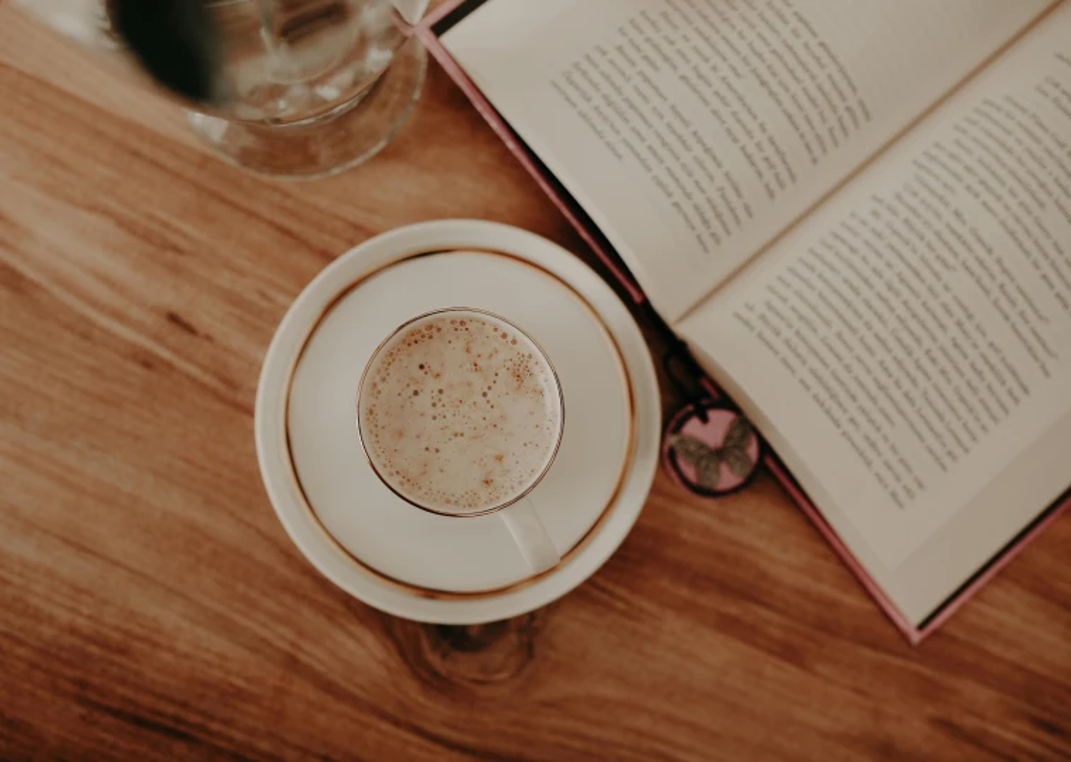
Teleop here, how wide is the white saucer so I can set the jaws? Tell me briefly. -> It's about 0.150m across.
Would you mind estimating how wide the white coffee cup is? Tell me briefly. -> Around 0.069m, I'd say.
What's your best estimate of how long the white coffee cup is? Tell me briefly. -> It measures roughly 0.099m.
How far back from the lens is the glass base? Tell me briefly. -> It's about 0.399m away.
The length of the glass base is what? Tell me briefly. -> I'd guess 0.079m.
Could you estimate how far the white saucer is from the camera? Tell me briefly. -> Estimated at 0.387m.
